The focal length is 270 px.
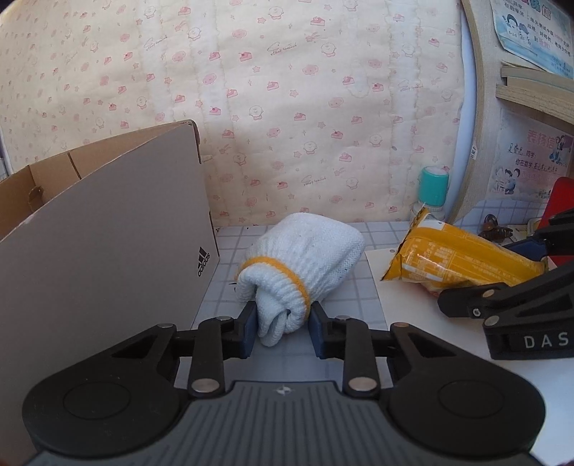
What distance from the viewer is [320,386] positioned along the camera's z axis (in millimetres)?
60

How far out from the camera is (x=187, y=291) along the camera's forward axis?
16.5 cm

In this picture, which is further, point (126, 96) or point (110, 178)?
point (126, 96)

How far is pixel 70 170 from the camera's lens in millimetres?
178

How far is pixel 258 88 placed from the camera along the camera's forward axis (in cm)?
19.2

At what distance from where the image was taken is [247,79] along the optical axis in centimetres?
18.8

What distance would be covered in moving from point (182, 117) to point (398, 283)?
228mm

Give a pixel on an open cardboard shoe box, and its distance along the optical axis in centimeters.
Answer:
[108, 233], 8.8 centimeters

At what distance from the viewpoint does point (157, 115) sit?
8.07 inches

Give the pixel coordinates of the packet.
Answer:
(459, 258)

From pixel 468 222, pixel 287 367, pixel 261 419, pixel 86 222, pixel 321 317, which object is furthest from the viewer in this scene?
pixel 468 222

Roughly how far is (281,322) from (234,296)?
0.07 metres

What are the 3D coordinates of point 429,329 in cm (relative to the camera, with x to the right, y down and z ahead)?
(9.4, 5.6, 14.7)

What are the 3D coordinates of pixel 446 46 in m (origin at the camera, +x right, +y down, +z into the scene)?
(0.140, -0.168, 0.148)

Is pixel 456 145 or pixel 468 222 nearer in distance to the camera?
pixel 456 145

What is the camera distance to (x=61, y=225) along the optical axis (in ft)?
0.21

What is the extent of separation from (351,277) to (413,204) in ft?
0.37

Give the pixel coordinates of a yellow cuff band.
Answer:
[285, 272]

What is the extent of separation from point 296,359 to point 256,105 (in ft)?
0.63

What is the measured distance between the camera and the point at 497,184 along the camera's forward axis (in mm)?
199
